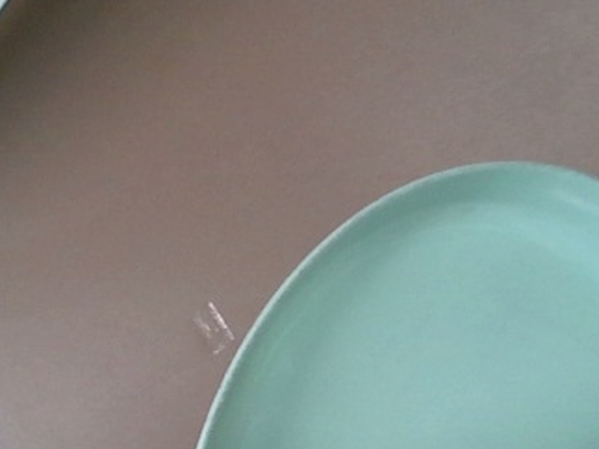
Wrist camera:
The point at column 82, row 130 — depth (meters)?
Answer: 0.487 m
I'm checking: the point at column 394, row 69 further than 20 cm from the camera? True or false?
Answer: true
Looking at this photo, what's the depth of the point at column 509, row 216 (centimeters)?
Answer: 19.0 cm
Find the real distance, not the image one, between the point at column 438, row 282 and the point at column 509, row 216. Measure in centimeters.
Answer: 2.7 cm
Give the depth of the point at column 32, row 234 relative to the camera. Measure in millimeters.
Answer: 530 mm
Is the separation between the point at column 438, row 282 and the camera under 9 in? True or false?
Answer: true
